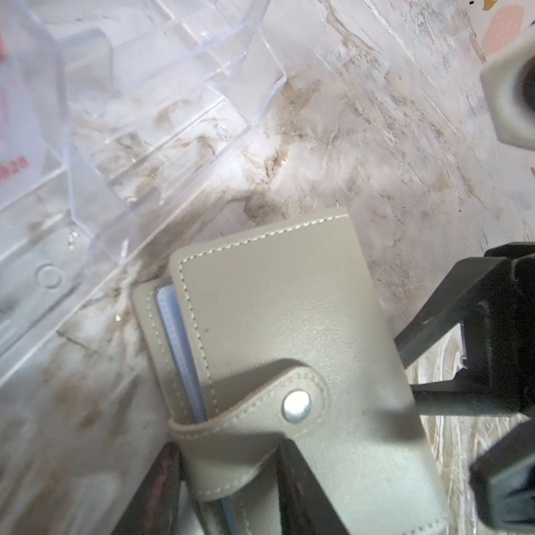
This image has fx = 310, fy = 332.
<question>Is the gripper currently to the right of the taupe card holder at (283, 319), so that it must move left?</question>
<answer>no</answer>
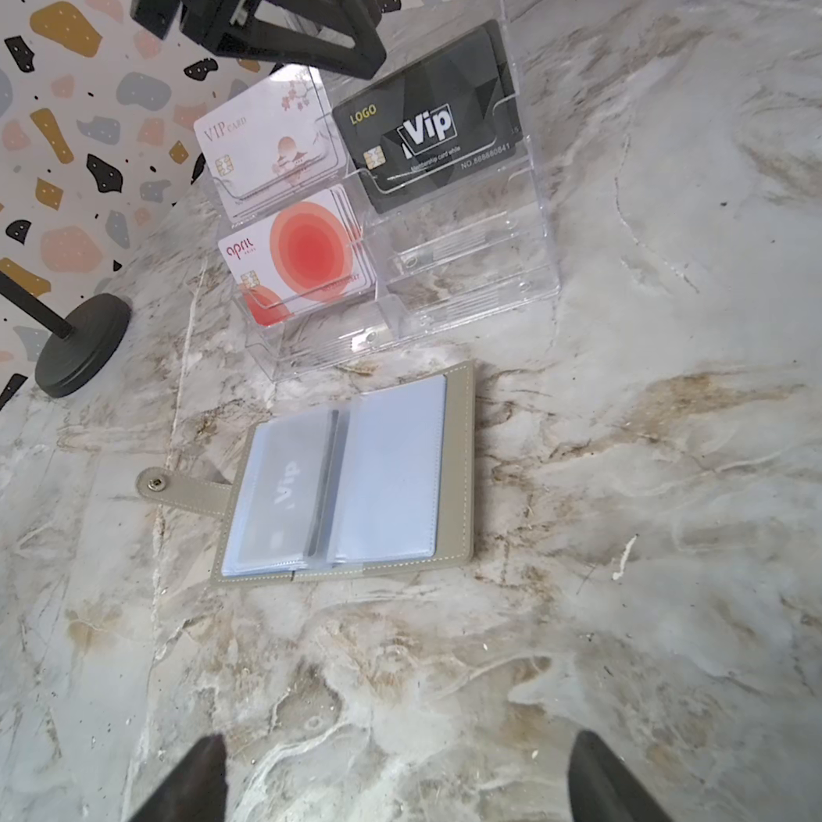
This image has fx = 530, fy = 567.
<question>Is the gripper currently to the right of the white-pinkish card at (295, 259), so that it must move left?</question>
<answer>yes</answer>
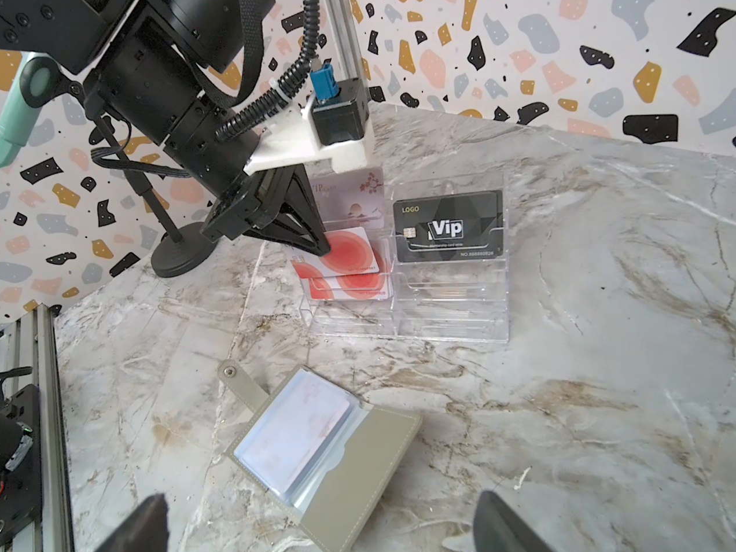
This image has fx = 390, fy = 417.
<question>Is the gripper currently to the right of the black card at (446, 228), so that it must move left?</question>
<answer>no</answer>
